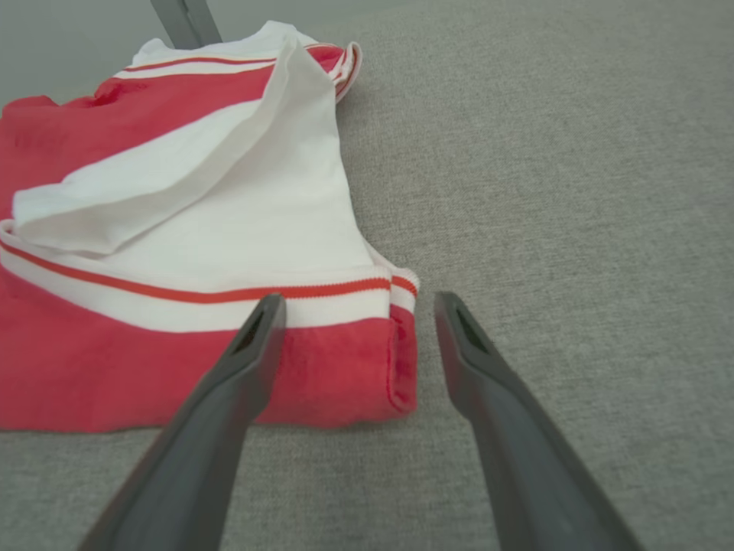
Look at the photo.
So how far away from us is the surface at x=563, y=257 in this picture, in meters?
~0.137 m.
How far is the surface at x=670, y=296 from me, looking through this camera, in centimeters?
~12.6 cm.
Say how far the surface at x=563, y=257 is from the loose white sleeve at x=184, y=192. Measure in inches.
~5.5 in.
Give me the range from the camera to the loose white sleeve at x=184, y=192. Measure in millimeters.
~136 mm.
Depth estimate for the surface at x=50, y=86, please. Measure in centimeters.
~58.0 cm.
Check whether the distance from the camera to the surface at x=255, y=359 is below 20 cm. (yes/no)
Yes.
